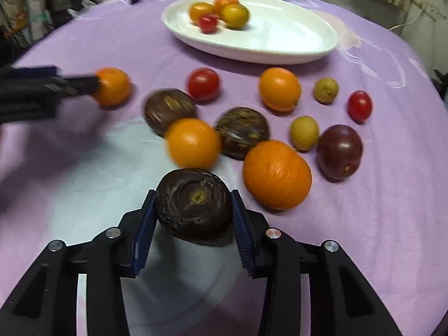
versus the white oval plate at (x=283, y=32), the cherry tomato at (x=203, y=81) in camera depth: closer
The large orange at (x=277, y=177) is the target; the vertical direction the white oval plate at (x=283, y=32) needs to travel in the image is down.
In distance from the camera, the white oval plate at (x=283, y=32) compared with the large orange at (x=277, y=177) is farther.
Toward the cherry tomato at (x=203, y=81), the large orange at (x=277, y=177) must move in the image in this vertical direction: up.
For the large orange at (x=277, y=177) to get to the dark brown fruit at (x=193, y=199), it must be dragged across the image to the left.
